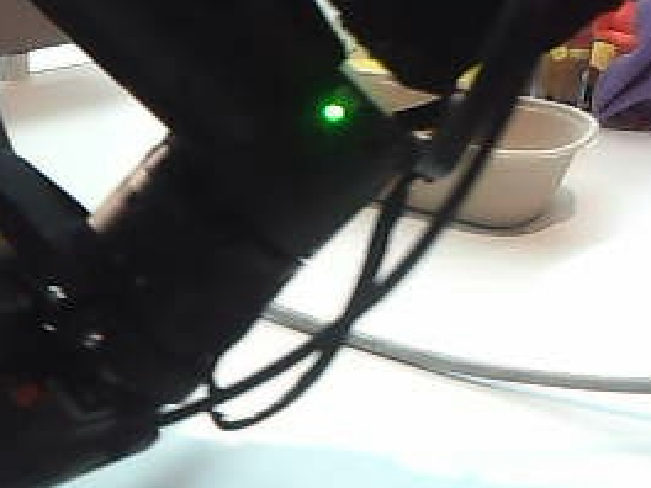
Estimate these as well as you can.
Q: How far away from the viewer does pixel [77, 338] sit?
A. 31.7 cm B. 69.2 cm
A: A.
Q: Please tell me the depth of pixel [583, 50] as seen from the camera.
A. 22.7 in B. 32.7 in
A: B.
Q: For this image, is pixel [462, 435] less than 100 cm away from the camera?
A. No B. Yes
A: B.
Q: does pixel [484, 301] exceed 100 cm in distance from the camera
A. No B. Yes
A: A.
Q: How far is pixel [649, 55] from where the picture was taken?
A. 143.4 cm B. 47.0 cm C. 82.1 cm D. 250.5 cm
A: C.
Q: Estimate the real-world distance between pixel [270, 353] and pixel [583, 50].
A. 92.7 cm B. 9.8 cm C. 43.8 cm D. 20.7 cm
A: C.
